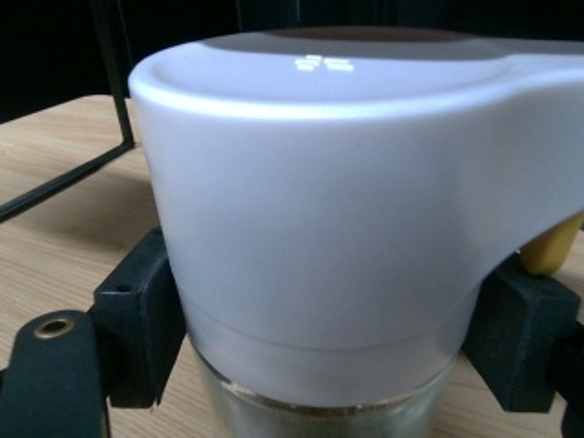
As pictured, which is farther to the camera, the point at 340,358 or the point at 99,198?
the point at 99,198

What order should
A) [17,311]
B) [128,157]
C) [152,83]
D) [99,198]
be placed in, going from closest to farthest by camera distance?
[152,83], [17,311], [99,198], [128,157]

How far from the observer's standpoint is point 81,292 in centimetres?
15.4

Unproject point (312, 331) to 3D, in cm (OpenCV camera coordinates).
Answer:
(0.3, 1.6, 5.8)

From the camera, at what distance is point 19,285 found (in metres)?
0.158

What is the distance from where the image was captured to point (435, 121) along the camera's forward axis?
4.5 cm

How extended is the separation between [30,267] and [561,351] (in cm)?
18.7

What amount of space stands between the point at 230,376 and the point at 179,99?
4.8cm

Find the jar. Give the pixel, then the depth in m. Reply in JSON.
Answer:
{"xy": [323, 227], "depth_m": 0.049}

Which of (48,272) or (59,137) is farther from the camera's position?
(59,137)

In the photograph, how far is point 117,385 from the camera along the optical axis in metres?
0.070

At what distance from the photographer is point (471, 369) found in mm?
105

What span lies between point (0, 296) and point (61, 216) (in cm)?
5.7

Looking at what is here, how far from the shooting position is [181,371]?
0.355 feet

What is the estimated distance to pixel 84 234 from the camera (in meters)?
0.187

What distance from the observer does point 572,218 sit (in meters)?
0.067

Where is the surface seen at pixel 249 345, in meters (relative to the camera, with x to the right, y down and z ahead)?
(-0.007, 0.020, 0.063)

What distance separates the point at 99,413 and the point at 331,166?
41 millimetres
